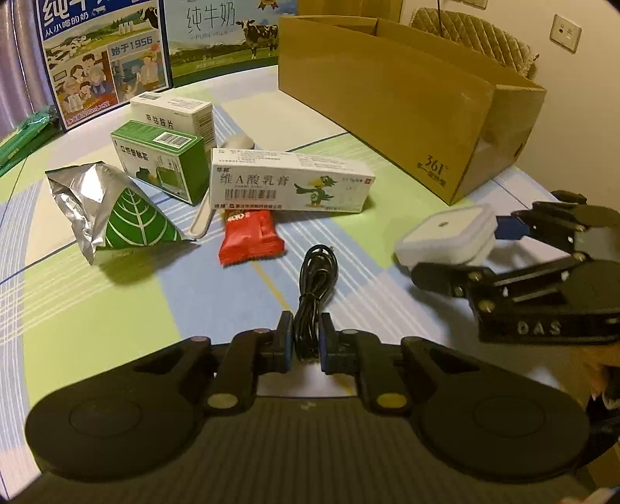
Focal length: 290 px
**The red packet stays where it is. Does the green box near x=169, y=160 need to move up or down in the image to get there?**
down

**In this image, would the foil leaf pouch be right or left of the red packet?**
left

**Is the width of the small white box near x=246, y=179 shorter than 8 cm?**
Yes.

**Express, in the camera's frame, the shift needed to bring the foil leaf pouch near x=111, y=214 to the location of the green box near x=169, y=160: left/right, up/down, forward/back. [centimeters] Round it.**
3 to the right / 5 up / 4 forward

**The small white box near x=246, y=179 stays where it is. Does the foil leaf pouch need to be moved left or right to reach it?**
right

